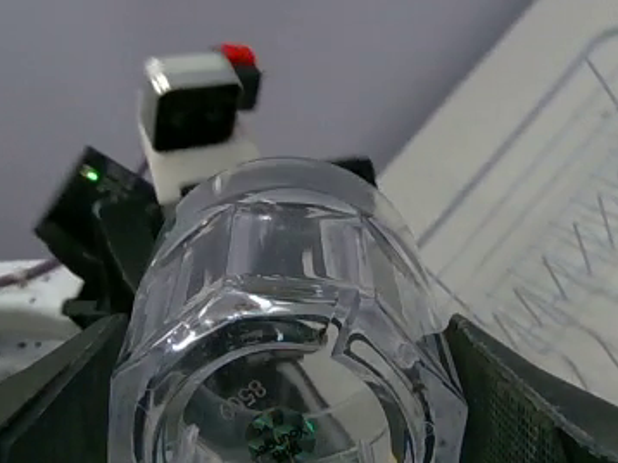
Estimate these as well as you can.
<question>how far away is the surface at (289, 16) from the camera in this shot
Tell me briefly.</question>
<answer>It's about 806 millimeters away.</answer>
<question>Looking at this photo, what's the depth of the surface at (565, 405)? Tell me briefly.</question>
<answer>It's 95 millimeters away.</answer>
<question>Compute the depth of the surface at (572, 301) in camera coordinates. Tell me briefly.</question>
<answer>The depth is 599 millimeters.</answer>
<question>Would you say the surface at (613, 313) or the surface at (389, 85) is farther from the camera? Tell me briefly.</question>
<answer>I think the surface at (389, 85).</answer>
